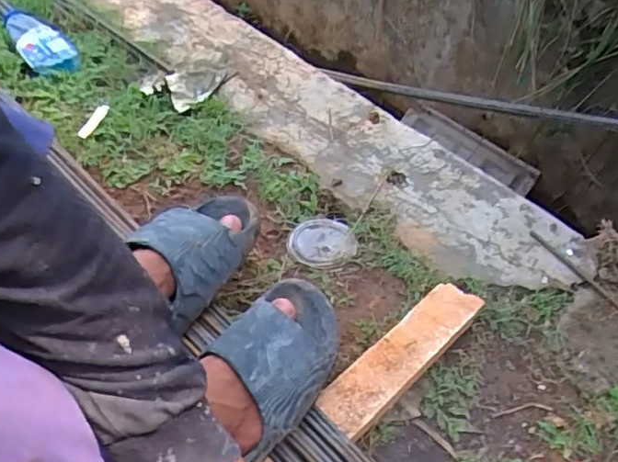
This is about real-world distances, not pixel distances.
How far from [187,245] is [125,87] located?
44.6cm

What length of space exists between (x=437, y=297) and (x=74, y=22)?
2.785ft

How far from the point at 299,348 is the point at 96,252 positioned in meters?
0.27

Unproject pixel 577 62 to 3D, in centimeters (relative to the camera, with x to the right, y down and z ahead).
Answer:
(55.1, -34.6, 114.5)

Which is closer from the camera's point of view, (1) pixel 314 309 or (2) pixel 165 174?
(1) pixel 314 309

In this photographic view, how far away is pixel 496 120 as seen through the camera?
1389 millimetres

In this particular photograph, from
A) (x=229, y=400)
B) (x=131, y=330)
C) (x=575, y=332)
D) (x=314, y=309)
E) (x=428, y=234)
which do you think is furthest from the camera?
(x=428, y=234)

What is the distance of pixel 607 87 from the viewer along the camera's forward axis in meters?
1.11

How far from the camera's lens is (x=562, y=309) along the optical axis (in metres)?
0.67

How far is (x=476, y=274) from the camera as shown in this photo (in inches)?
27.57

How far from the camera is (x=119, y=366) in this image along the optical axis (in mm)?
297

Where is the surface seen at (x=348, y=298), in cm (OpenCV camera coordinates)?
(4.8, 8.3, 68.8)

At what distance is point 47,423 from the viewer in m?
0.27

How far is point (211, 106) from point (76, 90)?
0.726 feet

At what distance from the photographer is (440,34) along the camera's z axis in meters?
1.41

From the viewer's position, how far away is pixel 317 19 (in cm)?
173.6

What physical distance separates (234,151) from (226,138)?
0.03m

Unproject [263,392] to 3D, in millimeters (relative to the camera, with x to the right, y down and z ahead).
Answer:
(-39, 141, 484)

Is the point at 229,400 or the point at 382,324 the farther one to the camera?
the point at 382,324

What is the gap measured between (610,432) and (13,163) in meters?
0.60

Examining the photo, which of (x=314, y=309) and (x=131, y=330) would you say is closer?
(x=131, y=330)

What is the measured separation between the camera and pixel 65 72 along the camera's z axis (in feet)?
3.10

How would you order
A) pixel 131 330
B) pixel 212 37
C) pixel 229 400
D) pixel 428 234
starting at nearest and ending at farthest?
1. pixel 131 330
2. pixel 229 400
3. pixel 428 234
4. pixel 212 37
